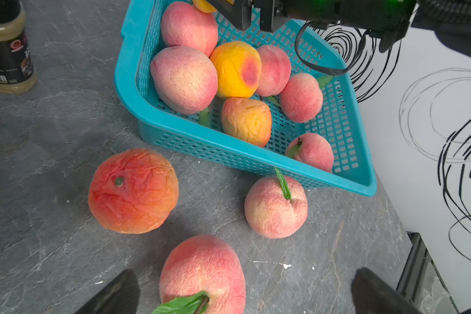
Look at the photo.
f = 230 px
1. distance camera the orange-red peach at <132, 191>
17.5 cm.
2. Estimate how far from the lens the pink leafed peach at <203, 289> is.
18.4 cm.
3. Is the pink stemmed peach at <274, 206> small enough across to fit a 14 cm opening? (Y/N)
Y.
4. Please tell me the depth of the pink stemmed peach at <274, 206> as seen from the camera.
25.8 cm.
